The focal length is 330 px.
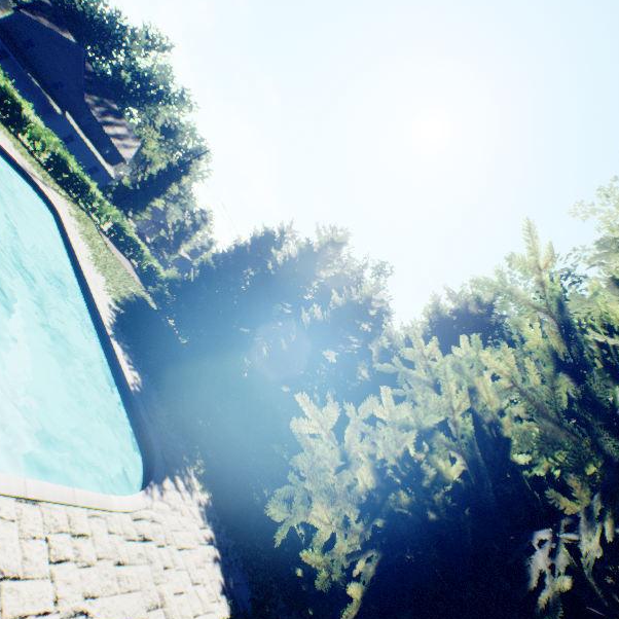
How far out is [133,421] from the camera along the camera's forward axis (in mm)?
9402

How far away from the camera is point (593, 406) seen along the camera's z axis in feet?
10.1

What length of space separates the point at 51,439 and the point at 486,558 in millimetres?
10501

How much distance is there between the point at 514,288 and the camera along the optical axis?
4719 mm

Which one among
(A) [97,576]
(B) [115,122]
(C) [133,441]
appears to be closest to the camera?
(A) [97,576]

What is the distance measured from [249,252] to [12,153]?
1434 centimetres

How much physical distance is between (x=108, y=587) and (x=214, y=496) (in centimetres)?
563

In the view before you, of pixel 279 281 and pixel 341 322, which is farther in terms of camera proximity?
pixel 279 281

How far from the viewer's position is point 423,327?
16.5 metres

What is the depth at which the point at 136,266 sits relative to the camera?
104 feet

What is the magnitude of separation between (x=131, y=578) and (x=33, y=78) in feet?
199

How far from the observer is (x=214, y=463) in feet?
40.4

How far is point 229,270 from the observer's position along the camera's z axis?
82.0ft

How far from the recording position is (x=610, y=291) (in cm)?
745

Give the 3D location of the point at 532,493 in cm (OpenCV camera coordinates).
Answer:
(323, 266, 479)

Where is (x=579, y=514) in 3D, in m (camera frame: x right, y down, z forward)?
(2.49, 1.89, 3.05)

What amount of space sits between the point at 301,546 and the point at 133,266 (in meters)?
25.9

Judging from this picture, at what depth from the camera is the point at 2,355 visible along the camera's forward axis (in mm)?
9961

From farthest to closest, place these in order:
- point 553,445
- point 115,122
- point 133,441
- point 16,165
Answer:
point 115,122 > point 16,165 > point 133,441 > point 553,445

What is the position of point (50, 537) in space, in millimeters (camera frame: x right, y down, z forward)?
(-3327, 2926, 4344)

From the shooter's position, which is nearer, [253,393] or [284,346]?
[253,393]

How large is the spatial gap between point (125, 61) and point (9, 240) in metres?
79.8

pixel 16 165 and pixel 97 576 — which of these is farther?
pixel 16 165
